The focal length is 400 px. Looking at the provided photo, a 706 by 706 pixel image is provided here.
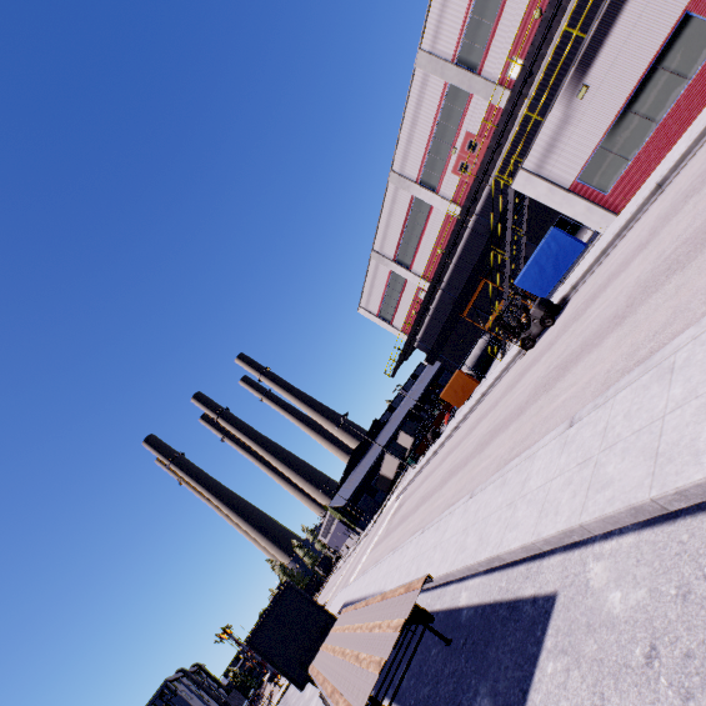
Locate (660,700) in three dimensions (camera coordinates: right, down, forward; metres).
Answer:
(2.62, 2.96, 3.16)

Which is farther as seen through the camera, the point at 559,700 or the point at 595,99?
the point at 595,99

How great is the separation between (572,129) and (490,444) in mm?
13863

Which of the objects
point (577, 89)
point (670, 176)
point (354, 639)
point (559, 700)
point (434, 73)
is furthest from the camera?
point (434, 73)

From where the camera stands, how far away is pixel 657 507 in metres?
4.14

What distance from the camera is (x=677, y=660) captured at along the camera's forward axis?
324 centimetres

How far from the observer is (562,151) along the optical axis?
17.9m

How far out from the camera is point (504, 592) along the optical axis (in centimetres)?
701

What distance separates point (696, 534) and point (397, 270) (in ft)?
118

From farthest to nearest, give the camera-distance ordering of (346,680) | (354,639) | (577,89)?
(577,89), (354,639), (346,680)

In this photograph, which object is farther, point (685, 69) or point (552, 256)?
point (552, 256)

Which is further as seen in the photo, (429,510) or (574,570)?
(429,510)

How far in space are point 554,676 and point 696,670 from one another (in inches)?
78.3

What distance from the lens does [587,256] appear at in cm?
1873

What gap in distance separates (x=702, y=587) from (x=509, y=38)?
28.5 metres

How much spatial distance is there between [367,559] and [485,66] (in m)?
37.3

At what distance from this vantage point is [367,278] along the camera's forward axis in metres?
41.7

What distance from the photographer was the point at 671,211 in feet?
36.4

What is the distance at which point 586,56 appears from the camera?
1558 centimetres

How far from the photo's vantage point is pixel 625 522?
4583mm

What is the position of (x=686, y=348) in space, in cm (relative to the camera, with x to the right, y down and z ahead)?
(457, -6, 529)

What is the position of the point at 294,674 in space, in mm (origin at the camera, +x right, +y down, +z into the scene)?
(-2174, 12154, 14648)

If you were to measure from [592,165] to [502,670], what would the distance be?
19.6 meters
